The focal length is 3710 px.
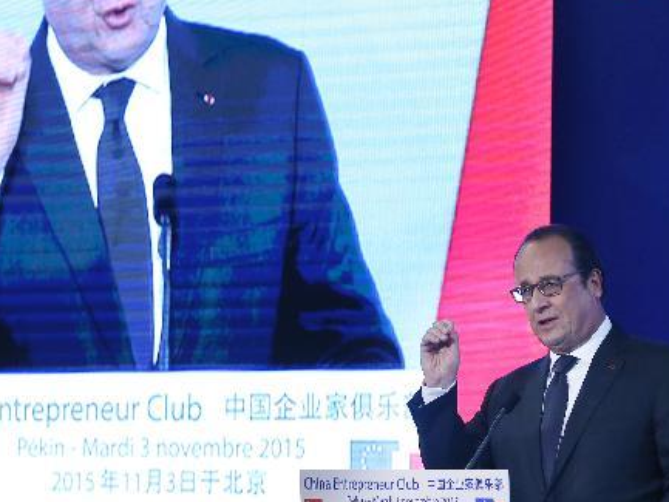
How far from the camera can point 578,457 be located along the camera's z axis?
765cm

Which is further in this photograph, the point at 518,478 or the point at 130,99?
the point at 130,99

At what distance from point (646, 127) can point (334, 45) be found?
39.5 inches

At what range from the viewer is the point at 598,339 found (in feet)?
26.2

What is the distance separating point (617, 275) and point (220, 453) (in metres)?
1.32

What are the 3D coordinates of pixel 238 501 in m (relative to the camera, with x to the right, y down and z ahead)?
(-0.29, 0.75, 11.19)

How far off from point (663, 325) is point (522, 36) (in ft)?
3.13

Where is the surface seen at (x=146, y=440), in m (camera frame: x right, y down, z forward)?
(-0.58, 0.59, 11.47)

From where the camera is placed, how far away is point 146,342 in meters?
11.7

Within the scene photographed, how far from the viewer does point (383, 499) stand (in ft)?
21.4

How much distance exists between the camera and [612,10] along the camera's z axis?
1133 cm

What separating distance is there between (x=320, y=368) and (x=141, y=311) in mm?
755

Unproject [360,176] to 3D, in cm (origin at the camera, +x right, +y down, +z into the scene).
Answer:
(8, -23, 1127)

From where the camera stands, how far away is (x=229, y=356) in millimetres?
11461

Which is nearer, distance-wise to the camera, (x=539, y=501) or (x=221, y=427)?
(x=539, y=501)

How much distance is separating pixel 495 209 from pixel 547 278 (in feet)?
9.92

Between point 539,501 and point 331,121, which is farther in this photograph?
point 331,121

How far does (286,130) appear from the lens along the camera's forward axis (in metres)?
11.5

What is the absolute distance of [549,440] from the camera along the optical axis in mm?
7798

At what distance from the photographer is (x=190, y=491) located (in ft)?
37.1

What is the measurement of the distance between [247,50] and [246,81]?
0.10m
